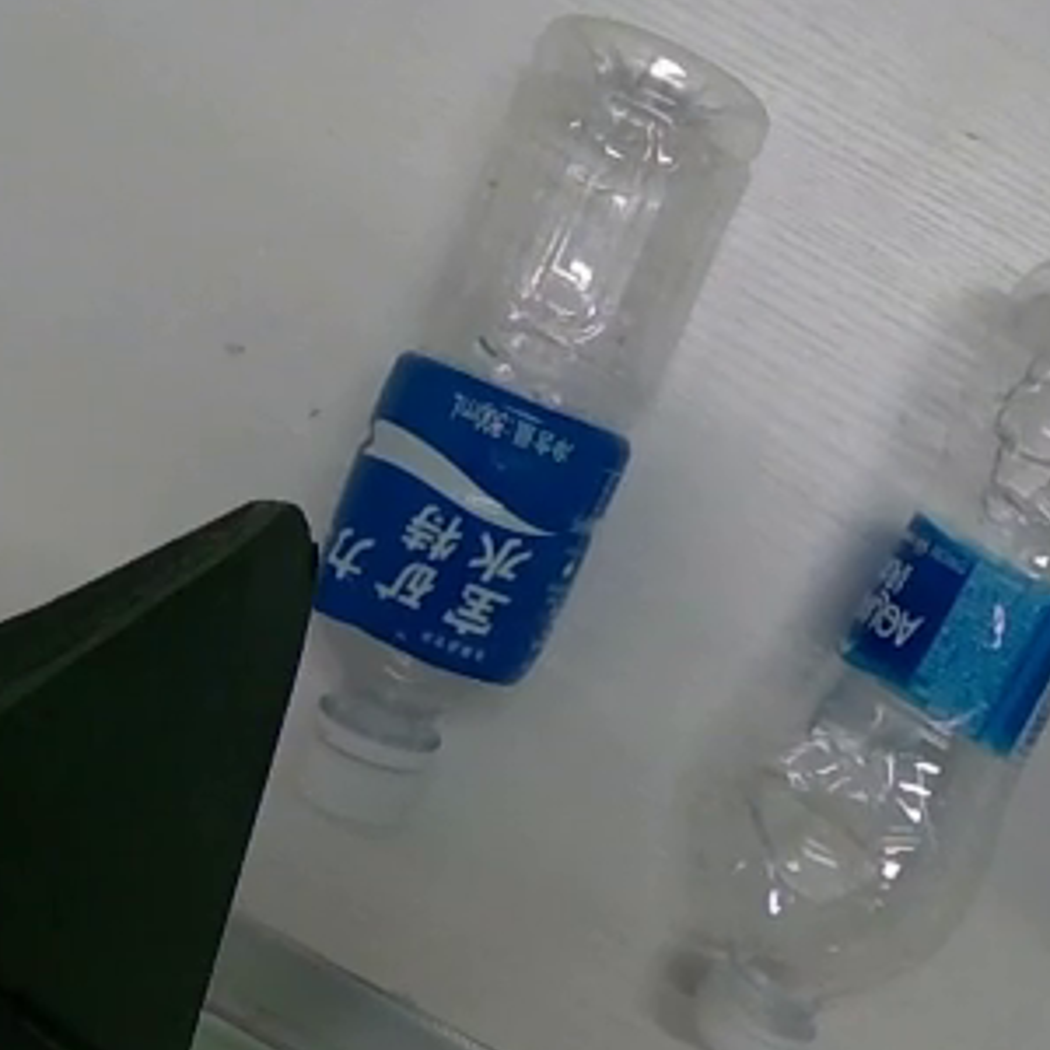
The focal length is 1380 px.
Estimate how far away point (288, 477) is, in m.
0.38
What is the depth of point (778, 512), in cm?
39.1
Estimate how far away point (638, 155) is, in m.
0.39
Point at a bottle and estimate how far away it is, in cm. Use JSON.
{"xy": [491, 460], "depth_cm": 32.7}
